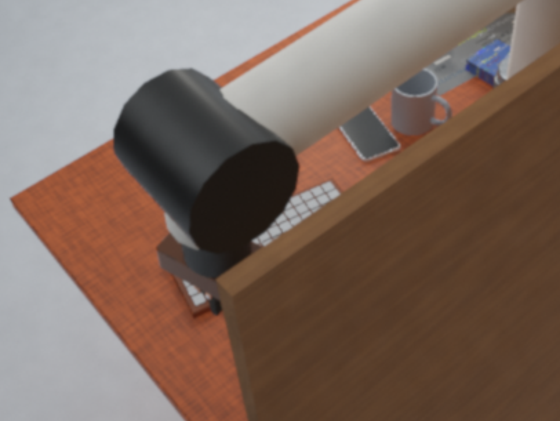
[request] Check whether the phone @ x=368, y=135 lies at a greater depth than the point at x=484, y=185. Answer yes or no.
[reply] Yes
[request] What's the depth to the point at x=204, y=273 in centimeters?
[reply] About 77 centimetres
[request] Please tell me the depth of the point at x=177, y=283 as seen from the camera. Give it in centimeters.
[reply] About 124 centimetres
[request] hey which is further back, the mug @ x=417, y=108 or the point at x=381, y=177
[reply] The mug @ x=417, y=108
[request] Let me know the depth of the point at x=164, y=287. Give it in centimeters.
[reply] About 125 centimetres
